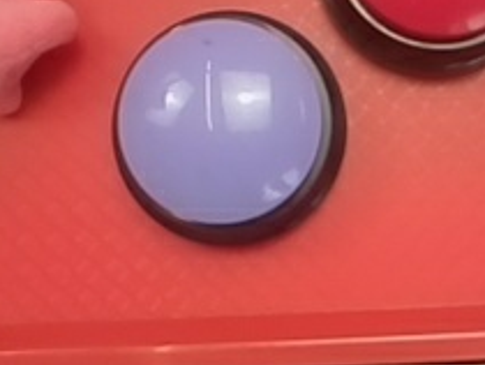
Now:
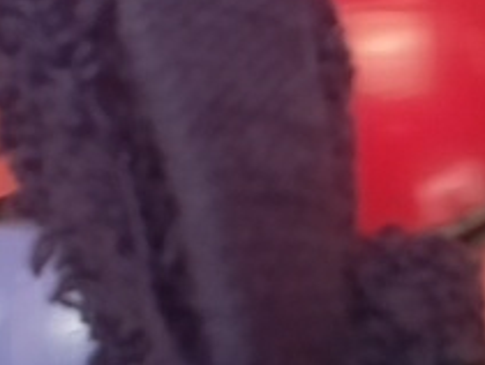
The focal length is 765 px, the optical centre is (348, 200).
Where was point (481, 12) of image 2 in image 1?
out of view
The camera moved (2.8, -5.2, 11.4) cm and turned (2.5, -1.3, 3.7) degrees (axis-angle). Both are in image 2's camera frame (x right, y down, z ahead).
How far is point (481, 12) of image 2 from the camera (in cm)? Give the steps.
Match in image 1: out of view, so can't triangulate
Depth by eye ≈ 14.4 cm
